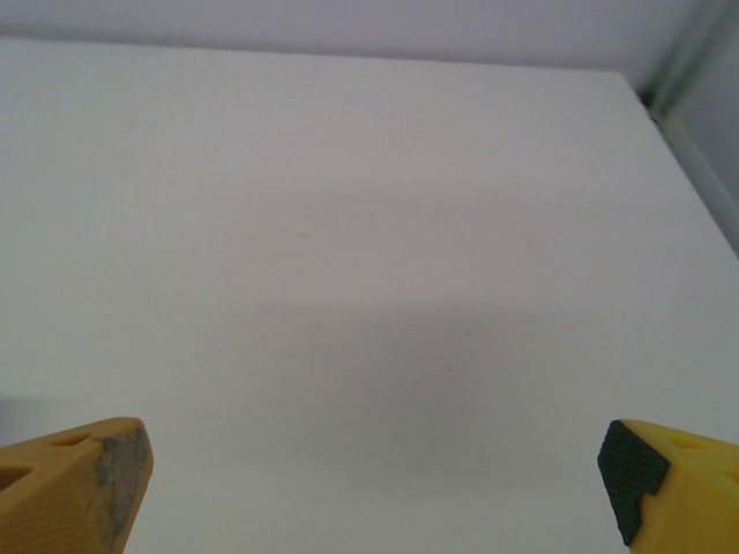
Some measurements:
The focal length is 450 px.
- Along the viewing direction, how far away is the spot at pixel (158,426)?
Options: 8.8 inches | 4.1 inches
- 8.8 inches
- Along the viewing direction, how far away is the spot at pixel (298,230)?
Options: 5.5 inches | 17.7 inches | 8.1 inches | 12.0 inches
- 12.0 inches
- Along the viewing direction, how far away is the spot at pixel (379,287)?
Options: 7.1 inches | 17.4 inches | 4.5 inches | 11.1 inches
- 11.1 inches
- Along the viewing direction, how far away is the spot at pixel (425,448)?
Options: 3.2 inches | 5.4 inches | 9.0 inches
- 9.0 inches
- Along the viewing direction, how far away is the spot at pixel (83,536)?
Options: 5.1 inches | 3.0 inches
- 3.0 inches
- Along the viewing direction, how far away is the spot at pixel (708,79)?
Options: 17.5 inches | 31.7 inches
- 17.5 inches
